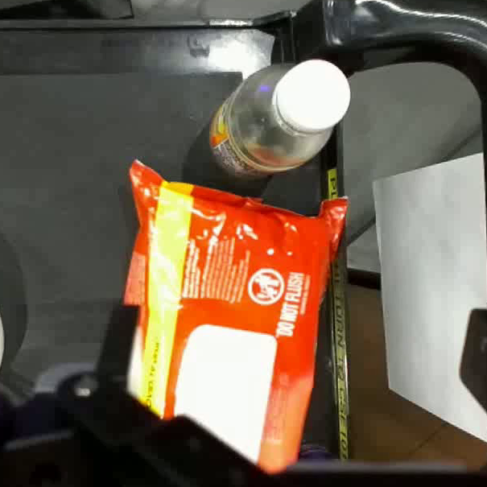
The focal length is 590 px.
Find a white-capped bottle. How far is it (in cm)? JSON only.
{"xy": [280, 113], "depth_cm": 29.9}
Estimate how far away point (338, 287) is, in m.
0.427
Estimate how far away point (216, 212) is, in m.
0.385
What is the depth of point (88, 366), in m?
0.428
